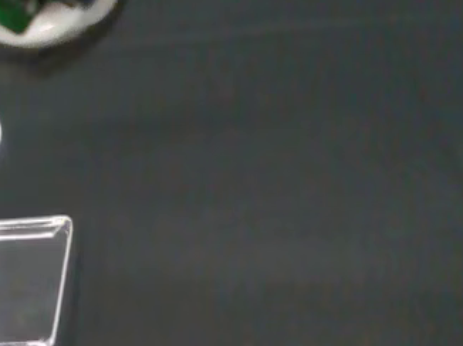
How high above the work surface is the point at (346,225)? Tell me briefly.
Measured up from the work surface, the point at (346,225) is at 0.000 m.
